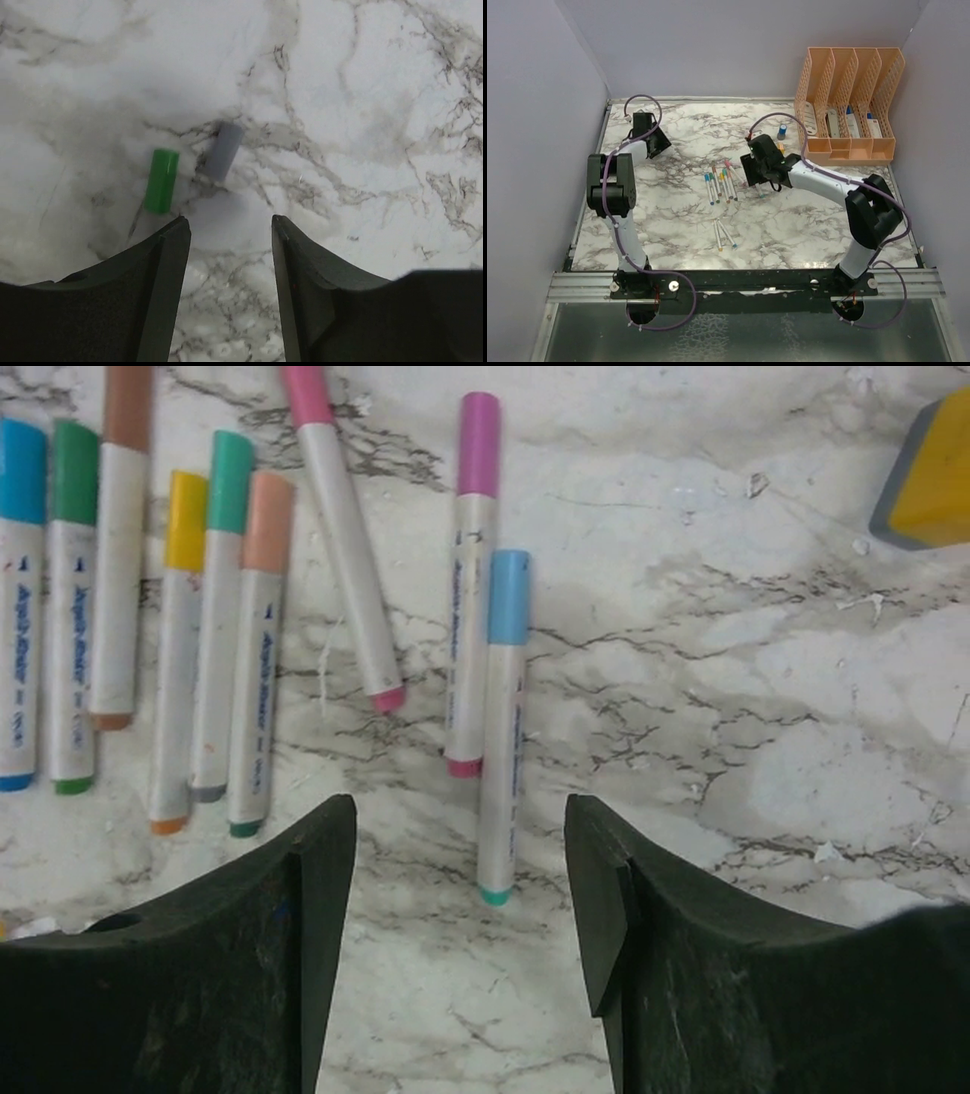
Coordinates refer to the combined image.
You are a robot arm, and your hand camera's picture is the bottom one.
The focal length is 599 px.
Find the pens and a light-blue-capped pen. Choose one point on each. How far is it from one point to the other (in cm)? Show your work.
Pens: pixel (225, 639), depth ≈ 19.7 cm
Light-blue-capped pen: pixel (501, 730), depth ≈ 20.2 cm
Offset in the image plane ≈ 9.6 cm
Depth offset = 20.2 - 19.7 = 0.5 cm
Distance = √(offset in the image plane² + depth offset²) = √(9.6² + 0.5²) = 9.6 cm
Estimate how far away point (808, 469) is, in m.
0.194
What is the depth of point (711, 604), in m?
0.203
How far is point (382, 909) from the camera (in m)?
0.224
